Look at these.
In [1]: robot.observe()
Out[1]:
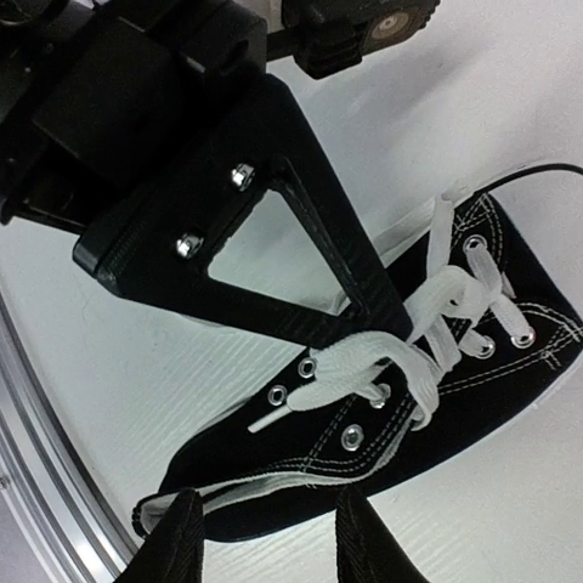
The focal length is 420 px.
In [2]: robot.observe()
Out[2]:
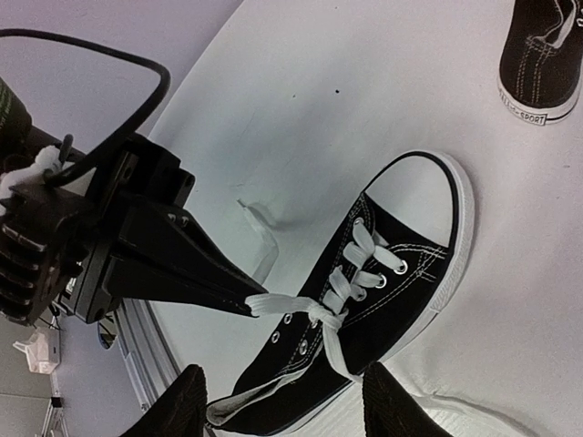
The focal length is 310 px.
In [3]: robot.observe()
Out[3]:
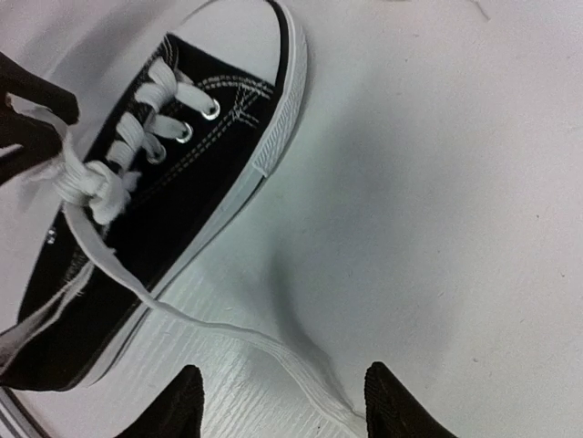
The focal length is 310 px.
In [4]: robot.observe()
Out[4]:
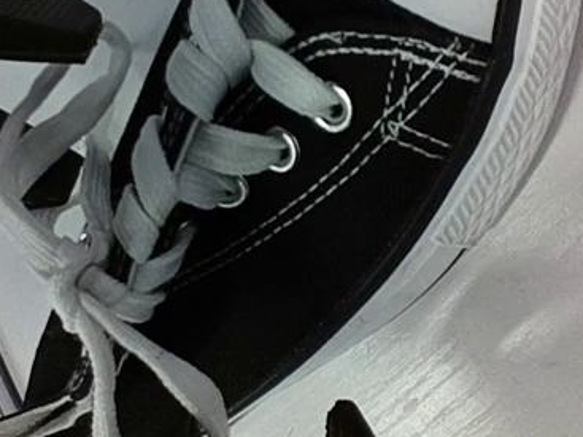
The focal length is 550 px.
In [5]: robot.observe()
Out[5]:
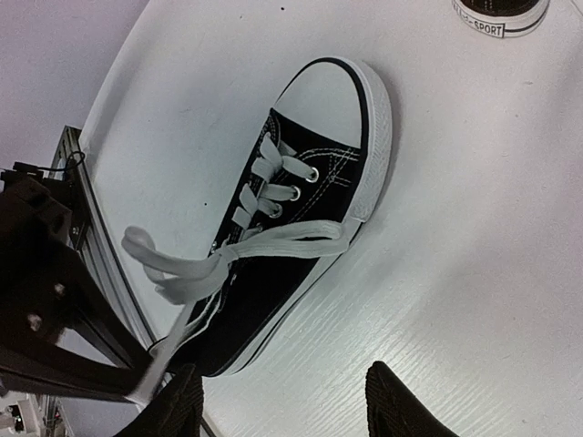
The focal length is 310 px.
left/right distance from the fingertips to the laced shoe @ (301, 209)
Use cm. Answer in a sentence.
The TCP must translate sideways to align with the laced shoe @ (301, 209), by 0.7 cm to the right.

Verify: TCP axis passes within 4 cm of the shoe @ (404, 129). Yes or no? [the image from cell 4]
no

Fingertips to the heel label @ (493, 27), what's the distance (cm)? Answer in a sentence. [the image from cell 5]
The heel label @ (493, 27) sits 20.9 cm from the gripper's fingertips.

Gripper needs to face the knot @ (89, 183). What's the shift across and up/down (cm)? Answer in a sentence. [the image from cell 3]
Lining up the fingers on the knot @ (89, 183) means moving them 7.6 cm to the left and 5.4 cm up.

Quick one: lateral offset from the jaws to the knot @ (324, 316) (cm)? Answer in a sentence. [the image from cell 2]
I need to move sideways to line up with the knot @ (324, 316), and the move is 2.0 cm to the right.

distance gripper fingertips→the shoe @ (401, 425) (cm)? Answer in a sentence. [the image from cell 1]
The gap from the gripper tips to the shoe @ (401, 425) is around 5.5 cm.

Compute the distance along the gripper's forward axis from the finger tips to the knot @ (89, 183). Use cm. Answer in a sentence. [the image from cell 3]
The forward distance from the fingertips along the tool axis to the knot @ (89, 183) is 3.7 cm.

